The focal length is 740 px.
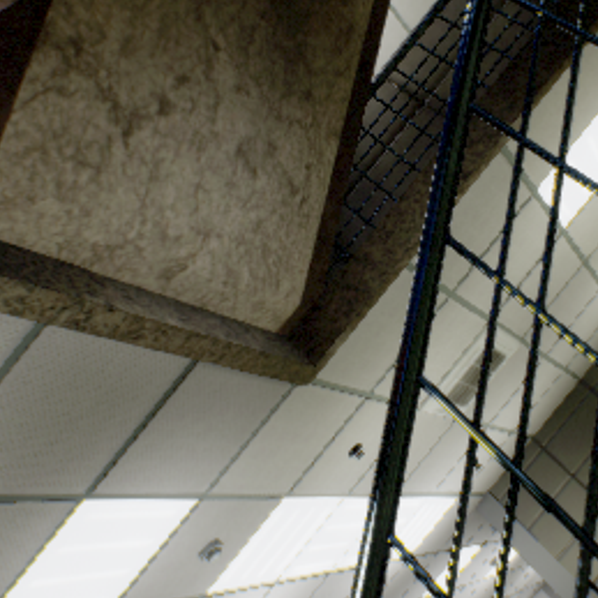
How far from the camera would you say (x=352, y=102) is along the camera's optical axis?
4.97 meters

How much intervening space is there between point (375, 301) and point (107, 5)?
237 centimetres

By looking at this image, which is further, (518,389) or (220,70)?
(518,389)

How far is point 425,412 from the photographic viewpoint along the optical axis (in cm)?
669

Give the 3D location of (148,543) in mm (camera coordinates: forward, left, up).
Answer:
(5038, 905, -1512)

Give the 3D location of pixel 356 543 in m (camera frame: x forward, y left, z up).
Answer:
(7.74, -0.64, -2.42)

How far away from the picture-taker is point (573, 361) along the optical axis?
8904 millimetres

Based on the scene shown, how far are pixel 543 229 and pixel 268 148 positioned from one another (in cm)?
275

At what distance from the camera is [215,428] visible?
4.66 m

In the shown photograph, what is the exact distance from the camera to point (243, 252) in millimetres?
4231

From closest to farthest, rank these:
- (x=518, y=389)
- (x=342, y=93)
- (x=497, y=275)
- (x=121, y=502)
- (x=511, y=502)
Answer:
(x=511, y=502) < (x=497, y=275) < (x=121, y=502) < (x=342, y=93) < (x=518, y=389)

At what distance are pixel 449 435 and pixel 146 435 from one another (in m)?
4.09

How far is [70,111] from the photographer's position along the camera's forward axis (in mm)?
3165

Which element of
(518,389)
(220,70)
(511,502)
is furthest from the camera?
(518,389)

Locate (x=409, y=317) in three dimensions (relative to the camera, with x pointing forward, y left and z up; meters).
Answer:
(1.70, -0.26, -0.04)

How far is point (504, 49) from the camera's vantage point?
16.1 ft

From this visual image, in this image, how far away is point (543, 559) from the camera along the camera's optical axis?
9.44 meters

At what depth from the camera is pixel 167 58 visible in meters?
3.55

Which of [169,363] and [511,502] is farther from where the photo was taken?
[169,363]

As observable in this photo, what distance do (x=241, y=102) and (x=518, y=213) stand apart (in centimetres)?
246

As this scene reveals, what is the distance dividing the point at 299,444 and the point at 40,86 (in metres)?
3.28

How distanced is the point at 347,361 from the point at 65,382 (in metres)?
2.11

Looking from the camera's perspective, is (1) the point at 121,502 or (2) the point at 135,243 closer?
(2) the point at 135,243
